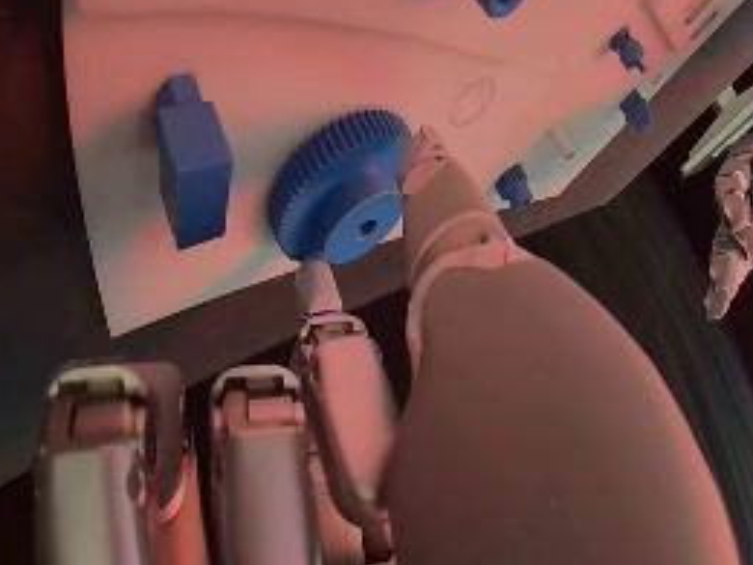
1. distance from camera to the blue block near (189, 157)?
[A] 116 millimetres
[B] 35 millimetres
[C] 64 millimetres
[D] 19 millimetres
[C]
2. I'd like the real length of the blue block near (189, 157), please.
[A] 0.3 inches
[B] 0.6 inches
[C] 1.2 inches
[C]
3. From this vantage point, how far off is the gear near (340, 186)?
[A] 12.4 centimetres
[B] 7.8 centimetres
[A]
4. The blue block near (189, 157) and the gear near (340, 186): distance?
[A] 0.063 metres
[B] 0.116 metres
[A]
